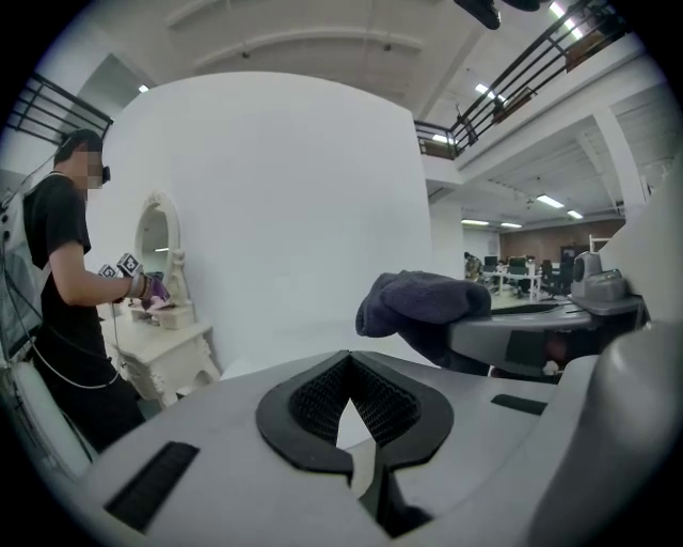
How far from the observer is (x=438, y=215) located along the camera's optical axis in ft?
11.707

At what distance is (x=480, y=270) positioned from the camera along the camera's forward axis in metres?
3.927

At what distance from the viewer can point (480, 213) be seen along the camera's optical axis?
404.5 centimetres

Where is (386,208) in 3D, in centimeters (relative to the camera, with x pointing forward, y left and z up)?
(77.4, -20.5, 33.9)

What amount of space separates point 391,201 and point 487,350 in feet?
2.722

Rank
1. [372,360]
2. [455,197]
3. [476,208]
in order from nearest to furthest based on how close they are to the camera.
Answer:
1. [372,360]
2. [455,197]
3. [476,208]

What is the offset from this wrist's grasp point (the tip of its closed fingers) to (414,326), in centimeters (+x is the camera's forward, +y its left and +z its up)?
(0.7, -4.5, 1.4)

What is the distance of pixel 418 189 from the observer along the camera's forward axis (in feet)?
2.553

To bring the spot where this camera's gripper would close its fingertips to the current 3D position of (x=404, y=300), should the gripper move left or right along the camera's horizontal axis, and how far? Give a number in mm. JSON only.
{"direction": "right", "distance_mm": 32}

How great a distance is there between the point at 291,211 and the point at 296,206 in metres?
0.030

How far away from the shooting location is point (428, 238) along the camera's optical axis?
80.1 cm

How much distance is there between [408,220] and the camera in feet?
2.579

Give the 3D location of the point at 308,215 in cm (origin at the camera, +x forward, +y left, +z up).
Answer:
(75.2, 18.3, 29.4)

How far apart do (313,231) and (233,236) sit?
432mm

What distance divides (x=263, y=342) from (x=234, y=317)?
209mm

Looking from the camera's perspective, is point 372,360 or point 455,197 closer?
point 372,360

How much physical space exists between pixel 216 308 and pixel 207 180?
29.47 inches

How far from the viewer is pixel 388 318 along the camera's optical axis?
11.6cm

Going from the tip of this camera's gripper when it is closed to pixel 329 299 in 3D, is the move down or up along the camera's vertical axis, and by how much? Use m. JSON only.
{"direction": "down", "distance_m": 0.067}

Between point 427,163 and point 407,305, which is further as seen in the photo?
point 427,163

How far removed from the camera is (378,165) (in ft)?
2.467

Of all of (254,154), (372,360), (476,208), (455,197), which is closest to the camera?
(372,360)

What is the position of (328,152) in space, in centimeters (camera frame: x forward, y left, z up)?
(72.7, 9.6, 64.8)

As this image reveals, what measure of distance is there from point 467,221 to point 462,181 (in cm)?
249.3

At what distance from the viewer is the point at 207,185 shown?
0.691m

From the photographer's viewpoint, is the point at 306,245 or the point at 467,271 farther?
the point at 467,271

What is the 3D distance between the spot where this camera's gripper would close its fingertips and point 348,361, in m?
0.016
